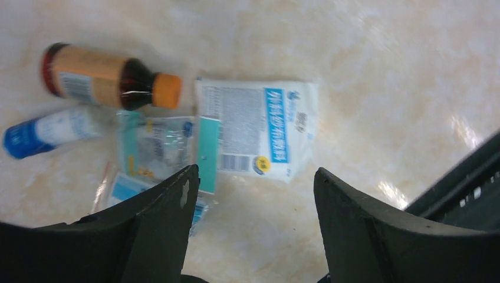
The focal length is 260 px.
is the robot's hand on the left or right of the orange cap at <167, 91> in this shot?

right

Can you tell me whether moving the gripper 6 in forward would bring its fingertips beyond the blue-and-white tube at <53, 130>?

yes

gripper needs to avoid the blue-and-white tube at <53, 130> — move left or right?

right

